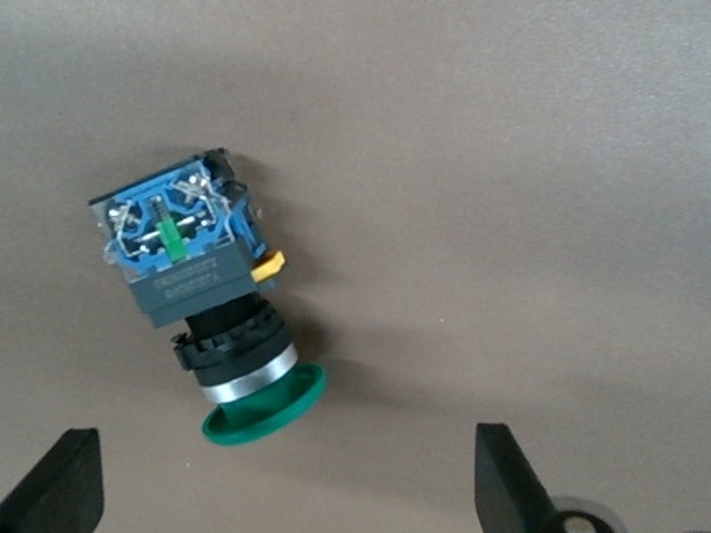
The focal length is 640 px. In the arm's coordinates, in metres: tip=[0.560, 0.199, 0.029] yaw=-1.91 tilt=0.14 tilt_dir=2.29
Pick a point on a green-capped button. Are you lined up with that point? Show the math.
Green-capped button: at (201, 291)
Going straight down, the gripper lands at: (297, 416)
Offset right in the picture ~ -0.025 m
Offset up in the picture ~ 0.037 m
Picture right, in the arm's axes = (cos(yaw), sin(yaw)) = (cos(-1.91), sin(-1.91)) = (-0.333, -0.943)
Picture up, in the arm's axes = (-sin(yaw), cos(yaw)) = (0.943, -0.333)
Move = offset right * picture right + offset up * picture up = -0.025 * (-0.333, -0.943) + 0.037 * (0.943, -0.333) = (0.043, 0.011) m
Target = tip + move = (0.560, 0.199) + (0.043, 0.011) = (0.603, 0.210) m
Distance to move = sqrt(0.043**2 + 0.011**2) = 0.044 m
Lined up (within 0.02 m)? 0.044 >= 0.02, so no
